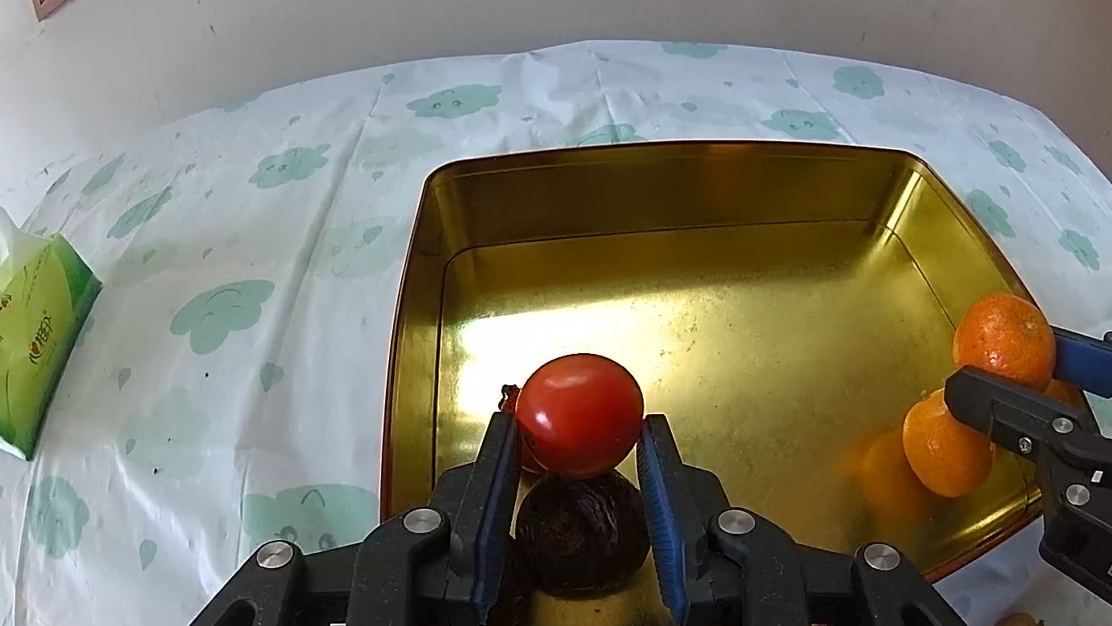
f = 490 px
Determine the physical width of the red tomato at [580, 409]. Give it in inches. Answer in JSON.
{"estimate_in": 1.1}
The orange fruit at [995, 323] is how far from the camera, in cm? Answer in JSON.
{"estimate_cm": 12.1}
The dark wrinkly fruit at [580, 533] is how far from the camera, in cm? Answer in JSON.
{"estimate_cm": 12.0}
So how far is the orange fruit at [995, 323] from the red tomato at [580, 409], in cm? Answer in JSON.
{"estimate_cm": 14.0}
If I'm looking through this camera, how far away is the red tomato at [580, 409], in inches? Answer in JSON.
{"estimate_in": 4.2}
